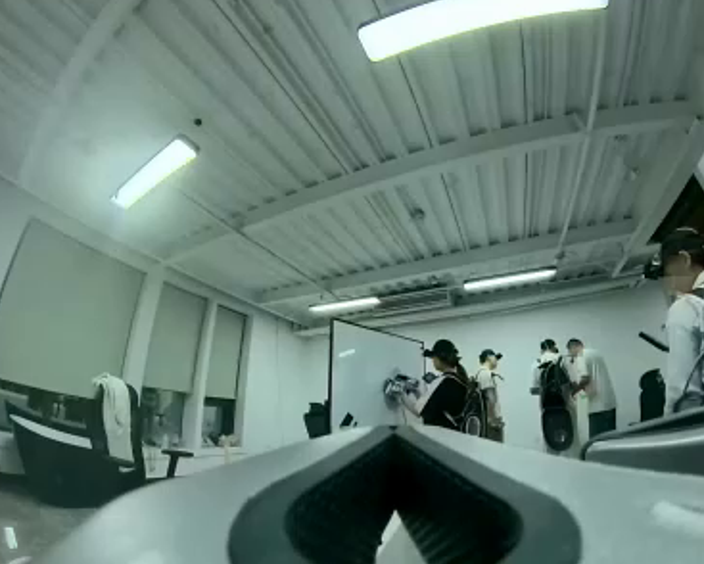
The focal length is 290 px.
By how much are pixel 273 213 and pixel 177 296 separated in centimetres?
208.6

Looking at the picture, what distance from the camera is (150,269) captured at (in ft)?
10.678

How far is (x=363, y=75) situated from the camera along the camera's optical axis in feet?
4.821

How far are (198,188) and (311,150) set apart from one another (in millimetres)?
1134

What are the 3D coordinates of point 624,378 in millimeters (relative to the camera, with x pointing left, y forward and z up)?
(-3676, 2847, -1364)

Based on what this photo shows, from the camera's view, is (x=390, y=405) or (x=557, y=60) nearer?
(x=557, y=60)

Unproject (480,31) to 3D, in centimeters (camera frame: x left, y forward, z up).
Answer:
(-63.5, 113.7, 132.5)

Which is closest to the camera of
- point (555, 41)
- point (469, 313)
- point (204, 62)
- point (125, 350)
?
point (555, 41)

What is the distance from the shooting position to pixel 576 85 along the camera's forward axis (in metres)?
1.279

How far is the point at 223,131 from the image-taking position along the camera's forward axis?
6.022 feet

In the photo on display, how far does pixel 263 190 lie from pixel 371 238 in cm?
123.2

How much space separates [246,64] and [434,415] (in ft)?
7.971

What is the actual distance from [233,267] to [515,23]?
12.488ft

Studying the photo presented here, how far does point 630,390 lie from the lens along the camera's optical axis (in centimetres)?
275.4

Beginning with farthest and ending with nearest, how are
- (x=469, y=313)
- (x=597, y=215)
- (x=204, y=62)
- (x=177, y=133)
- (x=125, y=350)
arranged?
(x=469, y=313)
(x=125, y=350)
(x=597, y=215)
(x=177, y=133)
(x=204, y=62)

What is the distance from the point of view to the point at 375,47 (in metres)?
1.066

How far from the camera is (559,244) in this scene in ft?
8.591

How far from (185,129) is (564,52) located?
247.9 centimetres

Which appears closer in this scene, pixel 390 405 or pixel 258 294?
pixel 390 405

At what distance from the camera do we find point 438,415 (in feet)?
5.711

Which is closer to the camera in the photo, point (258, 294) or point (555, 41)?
point (555, 41)

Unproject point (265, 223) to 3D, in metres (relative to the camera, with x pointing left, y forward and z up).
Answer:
(0.778, 2.553, 0.521)

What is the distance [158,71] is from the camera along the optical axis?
137.4cm
